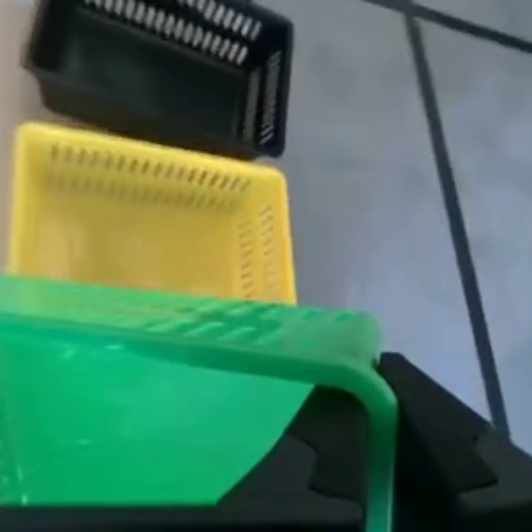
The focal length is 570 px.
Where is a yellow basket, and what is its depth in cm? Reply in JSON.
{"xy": [138, 214], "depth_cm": 35.3}
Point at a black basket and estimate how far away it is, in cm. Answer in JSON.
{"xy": [157, 57], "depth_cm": 39.8}
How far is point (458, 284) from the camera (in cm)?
184.6
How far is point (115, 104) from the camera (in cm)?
32.7
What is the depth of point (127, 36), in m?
0.39
